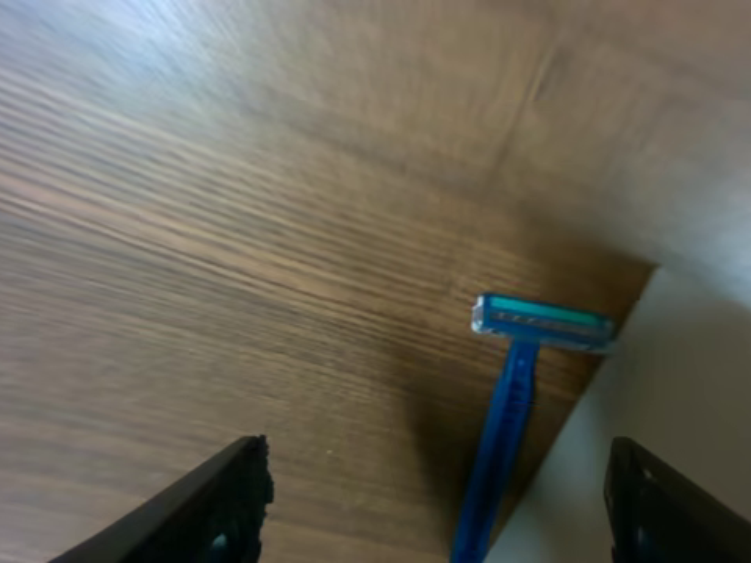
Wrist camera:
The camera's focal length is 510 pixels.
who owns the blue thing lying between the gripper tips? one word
Unknown
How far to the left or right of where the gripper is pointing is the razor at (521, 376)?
Right: 28 millimetres.
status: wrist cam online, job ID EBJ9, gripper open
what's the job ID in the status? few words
Job ID EBJ9
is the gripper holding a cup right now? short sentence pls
No, there's no cup in the gripper.
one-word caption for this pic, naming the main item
Razor
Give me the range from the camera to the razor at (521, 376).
173 millimetres.
